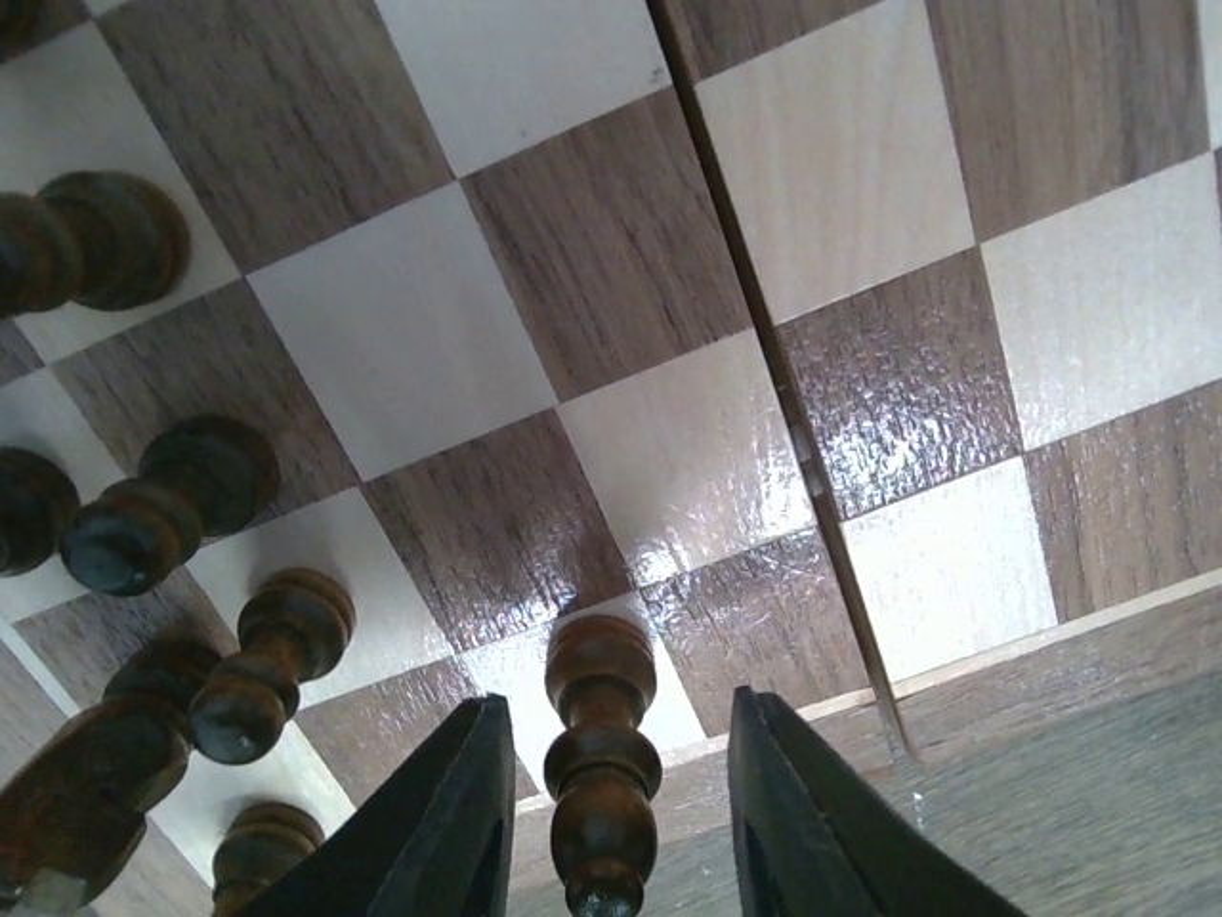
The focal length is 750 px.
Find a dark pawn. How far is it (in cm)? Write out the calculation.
Position in the image: (210, 476)
Opposite edges: (89, 587), (253, 432)
Size in the image = √((253 − 89)² + (587 − 432)²) = 226 px
True size ≈ 2.8 cm
Distance = focal length × true size ÷ size in the image = 750 × 2.8 ÷ 226 = 9.3 cm
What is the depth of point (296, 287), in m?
0.09
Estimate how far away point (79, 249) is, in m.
0.08
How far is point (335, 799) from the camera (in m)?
0.12
